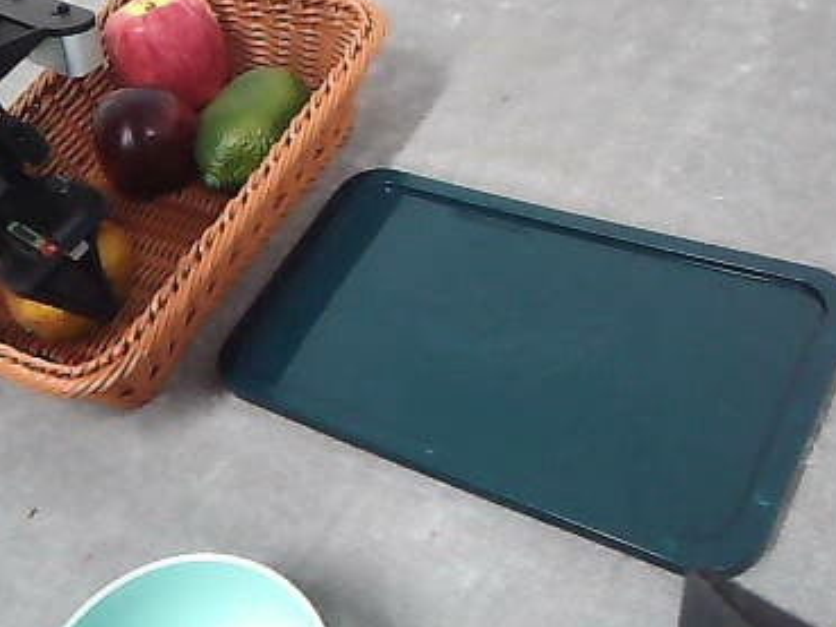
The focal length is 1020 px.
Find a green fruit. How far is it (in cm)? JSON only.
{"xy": [248, 121], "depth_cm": 54.3}
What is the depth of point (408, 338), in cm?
49.8
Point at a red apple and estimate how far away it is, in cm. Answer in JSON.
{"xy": [164, 41], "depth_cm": 58.2}
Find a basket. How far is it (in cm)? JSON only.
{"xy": [245, 227], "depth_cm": 50.7}
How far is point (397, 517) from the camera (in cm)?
44.7
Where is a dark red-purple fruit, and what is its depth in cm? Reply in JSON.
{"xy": [146, 136], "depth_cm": 55.3}
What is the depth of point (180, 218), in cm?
58.3
